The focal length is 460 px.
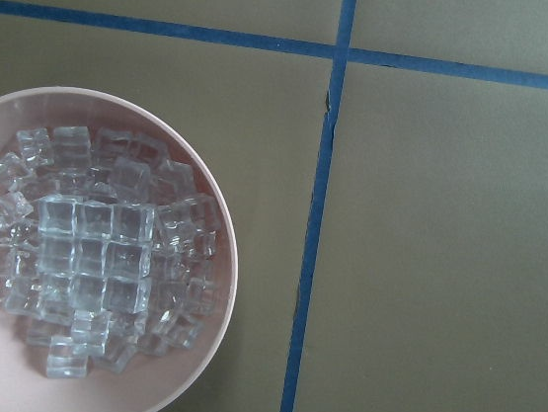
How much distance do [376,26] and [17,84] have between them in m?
0.278

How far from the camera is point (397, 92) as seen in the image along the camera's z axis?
0.341m

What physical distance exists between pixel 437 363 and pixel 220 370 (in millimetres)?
171

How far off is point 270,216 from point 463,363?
0.621 ft

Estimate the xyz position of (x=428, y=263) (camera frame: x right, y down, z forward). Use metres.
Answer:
(0.119, 0.044, 0.349)

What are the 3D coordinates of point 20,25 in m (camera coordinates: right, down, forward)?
(-0.194, -0.138, 0.353)

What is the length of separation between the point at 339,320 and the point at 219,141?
167 millimetres

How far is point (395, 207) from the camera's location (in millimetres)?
347

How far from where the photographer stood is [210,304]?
0.305 m

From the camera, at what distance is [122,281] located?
30.5 centimetres

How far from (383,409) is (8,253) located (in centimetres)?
30.0

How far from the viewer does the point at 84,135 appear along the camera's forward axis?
12.20 inches

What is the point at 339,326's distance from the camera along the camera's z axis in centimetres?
35.6

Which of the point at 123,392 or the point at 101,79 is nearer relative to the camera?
the point at 123,392

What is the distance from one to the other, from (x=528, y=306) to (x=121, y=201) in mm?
311

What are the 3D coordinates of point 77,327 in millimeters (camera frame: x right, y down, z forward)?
(-132, 82, 311)

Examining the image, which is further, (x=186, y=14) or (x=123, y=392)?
(x=186, y=14)

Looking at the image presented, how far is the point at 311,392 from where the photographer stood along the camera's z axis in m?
0.360

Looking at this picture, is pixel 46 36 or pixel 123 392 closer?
pixel 123 392

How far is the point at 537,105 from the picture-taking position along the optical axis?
33.7cm

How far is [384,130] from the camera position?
0.344 meters
